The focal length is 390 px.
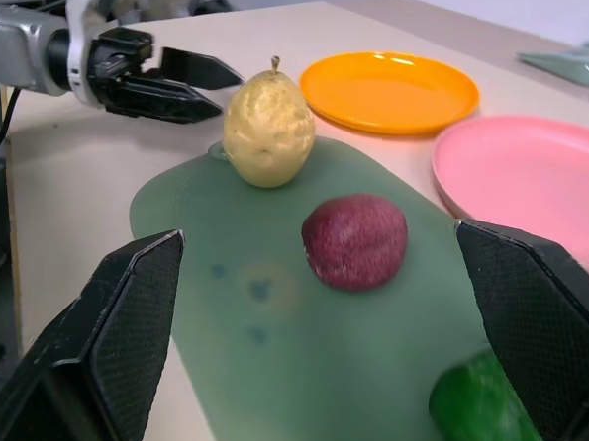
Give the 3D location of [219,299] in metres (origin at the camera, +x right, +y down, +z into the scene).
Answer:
(-0.046, 0.048, 0.238)

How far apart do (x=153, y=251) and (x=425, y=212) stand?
25.6 cm

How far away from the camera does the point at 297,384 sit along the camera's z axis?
0.199m

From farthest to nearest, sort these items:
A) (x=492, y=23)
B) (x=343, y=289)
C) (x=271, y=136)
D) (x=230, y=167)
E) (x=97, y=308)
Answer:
(x=492, y=23)
(x=230, y=167)
(x=271, y=136)
(x=343, y=289)
(x=97, y=308)

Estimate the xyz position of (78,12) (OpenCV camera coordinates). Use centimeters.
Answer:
(-15.6, -15.1, 27.5)

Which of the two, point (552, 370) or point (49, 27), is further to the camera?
point (49, 27)

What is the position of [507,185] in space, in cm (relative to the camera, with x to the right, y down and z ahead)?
(17.6, -2.9, 32.8)

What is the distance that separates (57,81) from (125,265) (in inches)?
12.35

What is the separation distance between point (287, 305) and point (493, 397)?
0.117 meters

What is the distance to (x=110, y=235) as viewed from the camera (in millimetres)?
278

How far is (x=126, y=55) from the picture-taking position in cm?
29.6

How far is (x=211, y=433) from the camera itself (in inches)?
7.16

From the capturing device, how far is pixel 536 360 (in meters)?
0.072

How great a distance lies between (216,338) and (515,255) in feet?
0.575

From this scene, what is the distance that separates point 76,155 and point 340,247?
0.273 metres

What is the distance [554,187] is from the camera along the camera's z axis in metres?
0.327

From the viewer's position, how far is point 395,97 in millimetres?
452

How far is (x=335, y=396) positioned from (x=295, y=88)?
0.687 feet

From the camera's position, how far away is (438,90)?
464 mm

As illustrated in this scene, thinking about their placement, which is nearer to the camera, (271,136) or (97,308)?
(97,308)

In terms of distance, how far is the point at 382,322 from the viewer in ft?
0.748

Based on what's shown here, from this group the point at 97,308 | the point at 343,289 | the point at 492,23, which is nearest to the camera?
the point at 97,308

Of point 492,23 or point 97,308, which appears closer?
point 97,308
